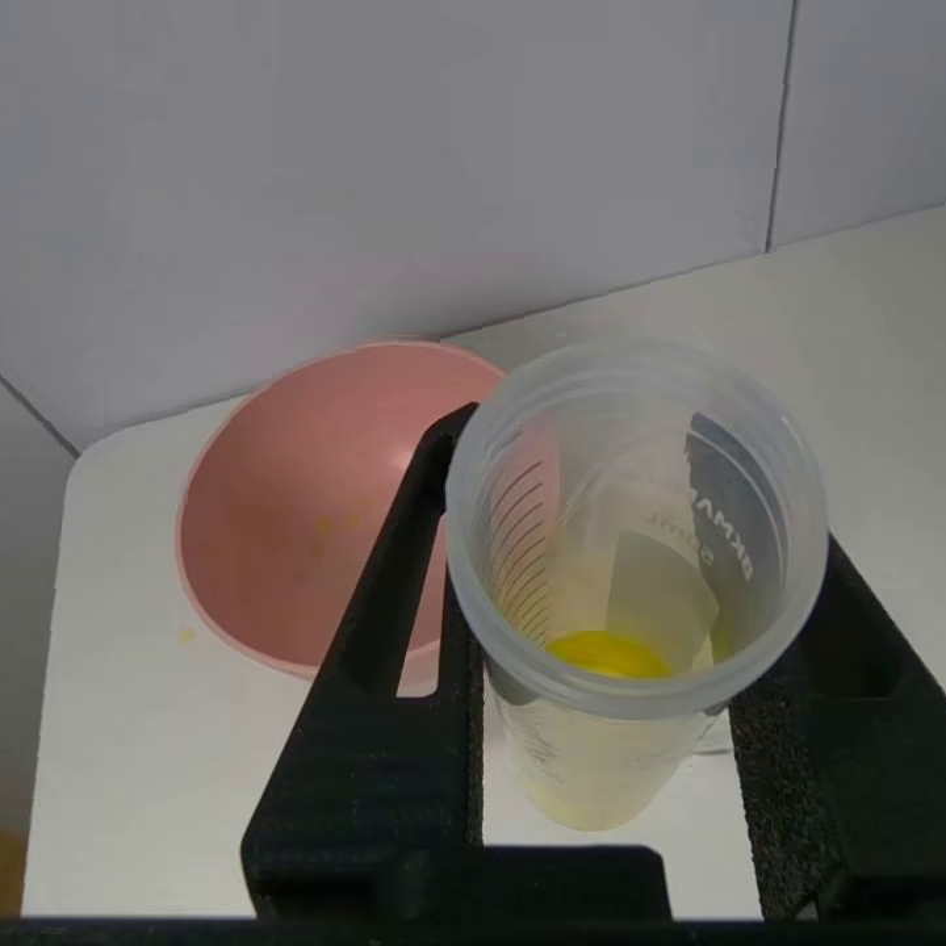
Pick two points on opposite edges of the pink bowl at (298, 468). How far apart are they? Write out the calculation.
Actual span: about 14.2 cm
Edge pixels: (215, 631), (397, 342)
Span in pixels = sqrt((397 - 215)^2 + (631 - 342)^2) = 342 px
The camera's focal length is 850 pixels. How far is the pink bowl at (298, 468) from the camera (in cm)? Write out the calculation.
Distance = focal length * actual span / span in pixels = 850 * 14.2 / 342 = 35.3 cm
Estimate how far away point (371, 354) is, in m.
0.372
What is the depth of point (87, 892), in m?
0.344
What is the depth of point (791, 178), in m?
0.440
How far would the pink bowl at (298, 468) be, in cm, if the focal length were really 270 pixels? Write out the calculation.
Distance = focal length * actual span / span in pixels = 270 * 14.2 / 342 = 11.2 cm
